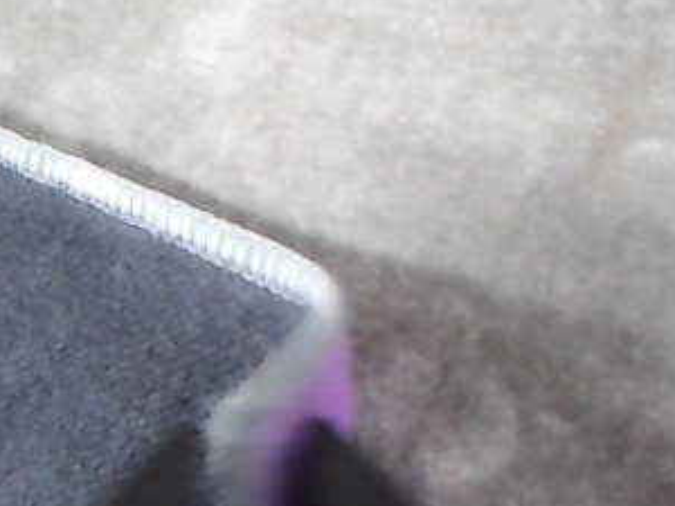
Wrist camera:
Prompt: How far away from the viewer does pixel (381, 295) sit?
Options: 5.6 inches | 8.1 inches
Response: 5.6 inches

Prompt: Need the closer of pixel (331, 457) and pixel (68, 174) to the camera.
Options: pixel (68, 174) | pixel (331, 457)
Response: pixel (331, 457)

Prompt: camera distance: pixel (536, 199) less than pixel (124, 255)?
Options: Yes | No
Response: Yes

